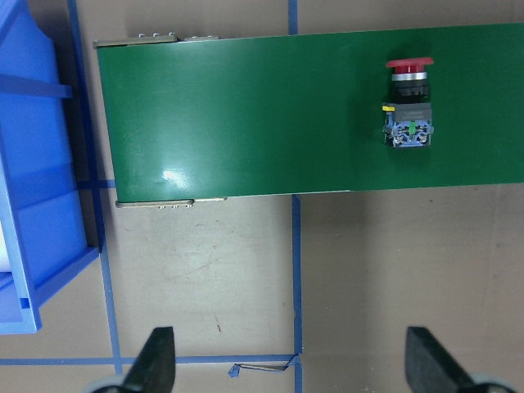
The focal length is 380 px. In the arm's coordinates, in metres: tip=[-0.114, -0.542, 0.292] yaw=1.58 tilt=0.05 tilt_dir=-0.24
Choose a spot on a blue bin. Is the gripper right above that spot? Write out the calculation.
Blue bin: pixel (44, 250)
Going straight down, the gripper lands at: (279, 205)
Error right in the image ≈ -0.235 m
Error up in the image ≈ -0.024 m
Image right, in the arm's axes = (cos(yaw), sin(yaw)) = (cos(1.58), sin(1.58)) = (-0.009, 1.000)
Image up, in the arm's axes = (-sin(yaw), cos(yaw)) = (-1.000, -0.009)
Move = error right · image right + error up · image up = -0.235 · (-0.009, 1.000) + (-0.024) · (-1.000, -0.009) = (0.026, -0.235) m
New position = tip + move = (-0.114, -0.542) + (0.026, -0.235) = (-0.088, -0.777) m
Distance to move = √(0.026² + (-0.235)²) = 0.236 m
Lined up (within 0.02 m)? 0.236 ≥ 0.02, so no
